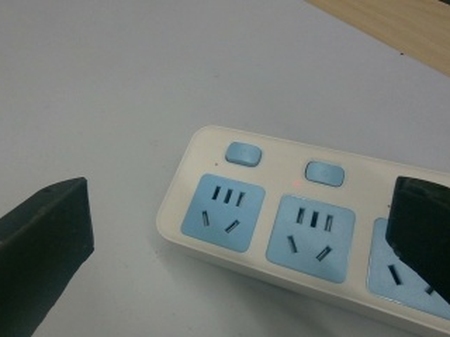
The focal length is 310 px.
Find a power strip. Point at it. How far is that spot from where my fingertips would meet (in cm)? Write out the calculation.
Where the fingertips would meet: pixel (235, 191), depth ≈ 11.2 cm
Power strip: pixel (308, 232), depth ≈ 13.8 cm
Forward = object depth − fingertip depth = 13.8 − 11.2 = 2.6 cm
Right of the fingertips ≈ 3.5 cm
Down from the fingertips ≈ 2.0 cm
Total distance = √(forward² + right² + down²) = √(2.6² + 3.5² + 2.0²) = 4.8 cm
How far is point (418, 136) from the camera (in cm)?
18.5
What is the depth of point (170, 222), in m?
0.15
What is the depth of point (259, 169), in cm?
15.8
